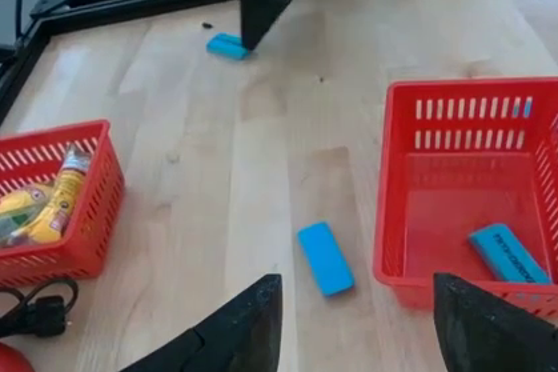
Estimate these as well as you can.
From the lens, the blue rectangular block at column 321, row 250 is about 27.7 cm away.
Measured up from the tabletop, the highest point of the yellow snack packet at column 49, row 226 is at 5.5 cm.
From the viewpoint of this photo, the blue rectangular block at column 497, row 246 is 25.8 cm away.
